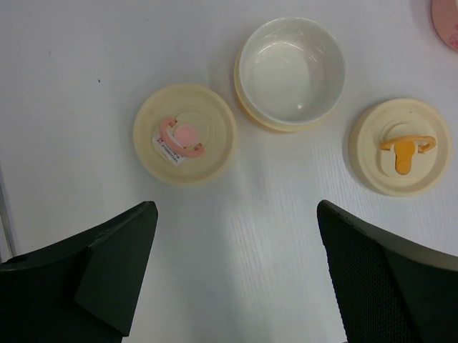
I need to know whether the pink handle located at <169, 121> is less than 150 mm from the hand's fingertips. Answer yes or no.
no
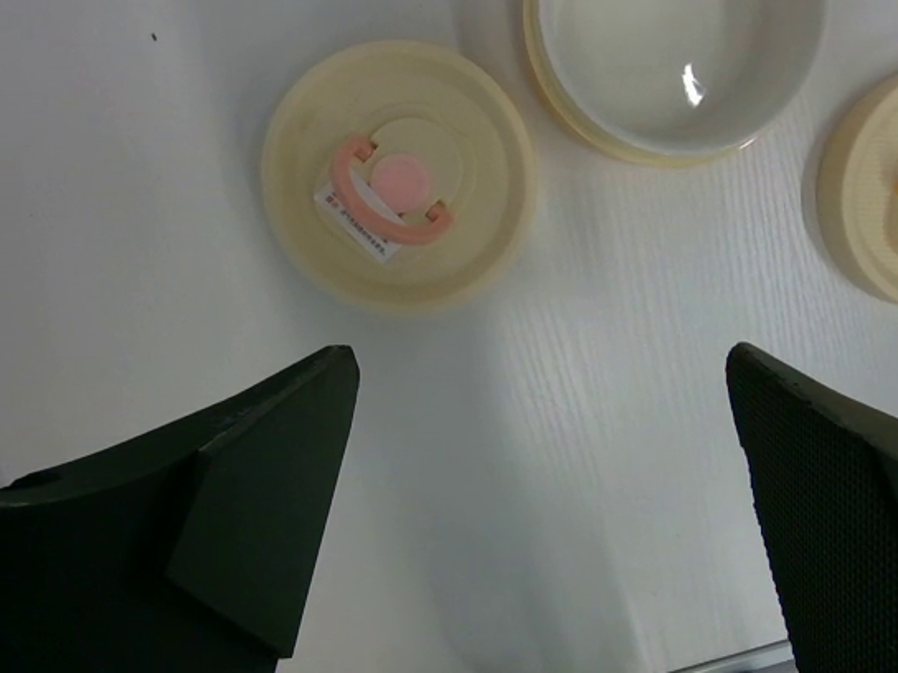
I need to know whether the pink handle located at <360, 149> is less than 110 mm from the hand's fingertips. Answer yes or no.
no
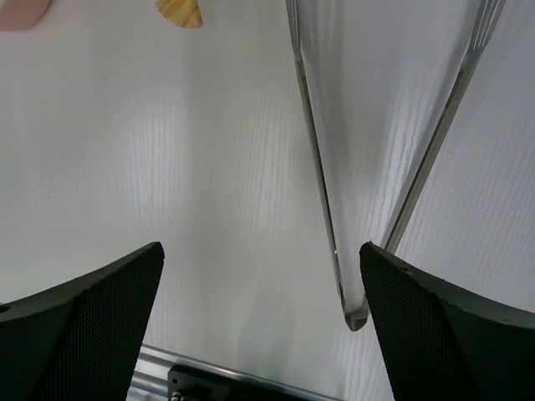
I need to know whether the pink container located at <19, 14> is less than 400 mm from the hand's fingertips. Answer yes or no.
yes
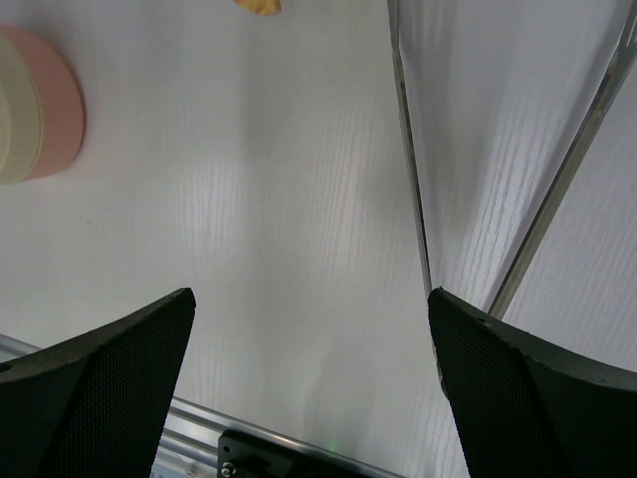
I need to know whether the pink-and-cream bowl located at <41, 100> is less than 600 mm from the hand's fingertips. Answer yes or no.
yes
